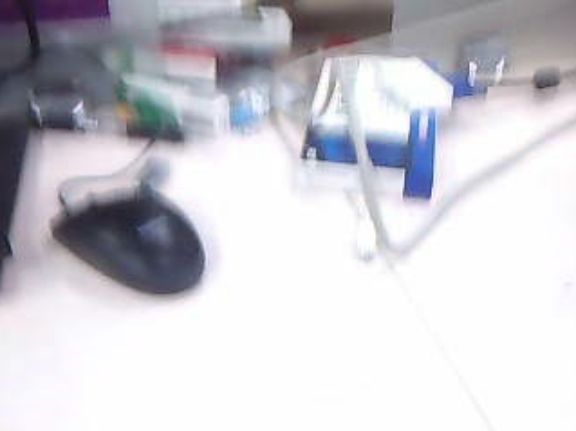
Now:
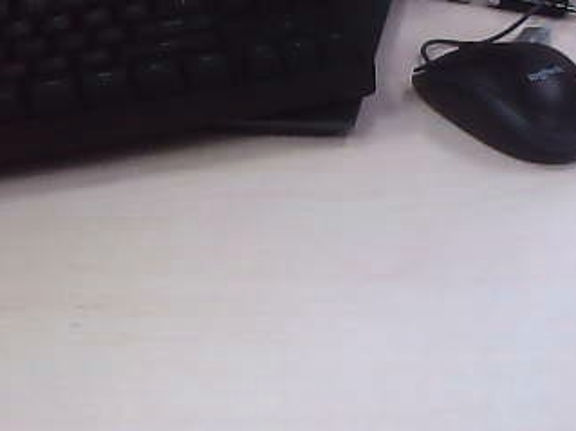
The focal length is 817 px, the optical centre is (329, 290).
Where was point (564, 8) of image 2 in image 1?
[181, 132]
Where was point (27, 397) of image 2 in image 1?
out of view
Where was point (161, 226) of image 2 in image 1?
out of view
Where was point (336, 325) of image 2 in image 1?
out of view
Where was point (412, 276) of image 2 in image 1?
[60, 427]
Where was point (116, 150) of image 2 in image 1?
out of view
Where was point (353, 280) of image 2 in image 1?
out of view
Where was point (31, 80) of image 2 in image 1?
out of view
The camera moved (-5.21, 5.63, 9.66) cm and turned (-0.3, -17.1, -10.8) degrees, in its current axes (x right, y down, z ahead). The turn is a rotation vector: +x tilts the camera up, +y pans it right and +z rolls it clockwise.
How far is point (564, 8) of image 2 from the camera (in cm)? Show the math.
Same point in image 1: (181, 132)
Lens distortion: small
Without the rotation = (181, 132) rotated by (0.3, 17.1, 10.8) degrees = (458, 126)
Shift in y = 126 − 8 = 118 px
Pixels from centre = 126 − 290 = -164 px
Depth = (focal length × move down − pixels from centre × move ahead) / shift = (817 × 5.63 − (-164) × 9.66) / 118 = (4599.71 − (-1584.24)) / 118 = 6183.95 / 118 = 52.4 cm
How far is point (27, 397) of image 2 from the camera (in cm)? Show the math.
Same point in image 1: out of view, so can't triangulate
Depth by eye ≈ 28.3 cm
